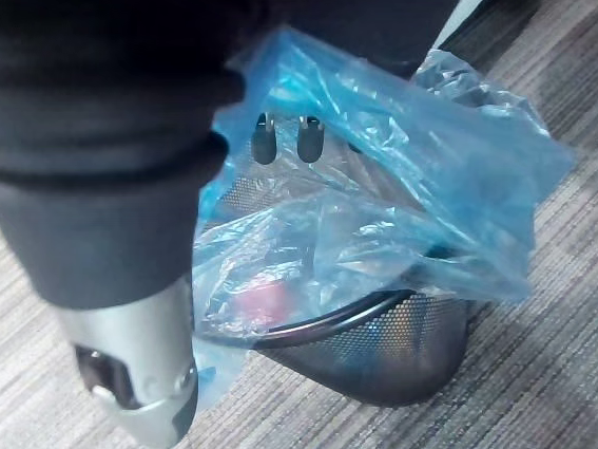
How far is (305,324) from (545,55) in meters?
0.64

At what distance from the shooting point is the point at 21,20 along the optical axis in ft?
0.21

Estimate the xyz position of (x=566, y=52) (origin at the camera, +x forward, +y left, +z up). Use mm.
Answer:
(526, -430, 277)

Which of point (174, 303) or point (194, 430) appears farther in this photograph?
point (194, 430)

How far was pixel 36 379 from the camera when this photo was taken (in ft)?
1.77

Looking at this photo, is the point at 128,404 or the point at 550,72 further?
the point at 550,72

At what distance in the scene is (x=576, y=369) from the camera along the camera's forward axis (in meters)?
0.33

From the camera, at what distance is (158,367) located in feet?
0.27

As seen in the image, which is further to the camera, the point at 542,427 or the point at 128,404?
the point at 542,427

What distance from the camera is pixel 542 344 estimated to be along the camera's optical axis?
345mm

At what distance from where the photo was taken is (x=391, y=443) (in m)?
0.34

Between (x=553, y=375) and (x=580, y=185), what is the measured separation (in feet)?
0.77

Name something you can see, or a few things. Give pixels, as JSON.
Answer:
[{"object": "blue plastic bag", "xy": [428, 193]}]

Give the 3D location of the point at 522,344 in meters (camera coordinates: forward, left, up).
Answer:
(0.350, -0.237, -0.128)

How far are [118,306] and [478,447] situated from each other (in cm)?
39.7

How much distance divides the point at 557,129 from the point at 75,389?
0.84 meters

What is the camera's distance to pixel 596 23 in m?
0.54

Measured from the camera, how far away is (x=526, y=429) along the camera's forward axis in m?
0.32
